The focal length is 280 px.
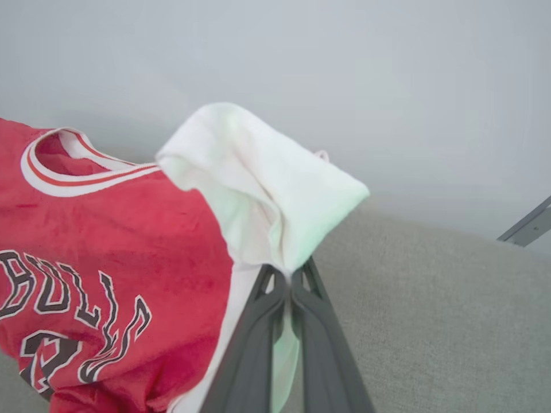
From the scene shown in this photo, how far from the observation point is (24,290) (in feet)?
0.71

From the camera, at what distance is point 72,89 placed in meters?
0.53

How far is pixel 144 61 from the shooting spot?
0.44 metres

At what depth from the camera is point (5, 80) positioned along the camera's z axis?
556 millimetres

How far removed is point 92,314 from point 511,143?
0.52 meters

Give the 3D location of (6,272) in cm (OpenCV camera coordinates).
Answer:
(-20.6, 5.0, 21.3)

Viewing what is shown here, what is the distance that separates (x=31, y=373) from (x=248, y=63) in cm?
40.3

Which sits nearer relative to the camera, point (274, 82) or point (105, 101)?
point (274, 82)

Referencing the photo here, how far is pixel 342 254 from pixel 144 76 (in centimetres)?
41.8

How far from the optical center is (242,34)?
366 mm

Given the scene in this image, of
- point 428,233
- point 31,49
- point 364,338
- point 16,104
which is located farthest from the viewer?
point 16,104

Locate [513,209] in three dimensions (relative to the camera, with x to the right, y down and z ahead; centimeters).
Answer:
(41.1, 0.6, 47.5)

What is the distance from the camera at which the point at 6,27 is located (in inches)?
17.87

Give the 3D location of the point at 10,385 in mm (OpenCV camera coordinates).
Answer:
(-265, 178, 272)

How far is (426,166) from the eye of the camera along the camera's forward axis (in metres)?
0.46

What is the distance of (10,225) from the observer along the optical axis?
201 mm

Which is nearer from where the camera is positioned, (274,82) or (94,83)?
(274,82)

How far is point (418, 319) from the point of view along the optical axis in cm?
29.9

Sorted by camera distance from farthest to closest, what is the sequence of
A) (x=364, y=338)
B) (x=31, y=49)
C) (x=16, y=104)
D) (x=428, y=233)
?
(x=16, y=104), (x=31, y=49), (x=428, y=233), (x=364, y=338)

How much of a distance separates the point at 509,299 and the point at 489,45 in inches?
11.33

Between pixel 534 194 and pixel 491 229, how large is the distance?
109mm

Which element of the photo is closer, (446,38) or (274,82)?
(446,38)

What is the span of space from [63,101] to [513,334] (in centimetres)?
81.7
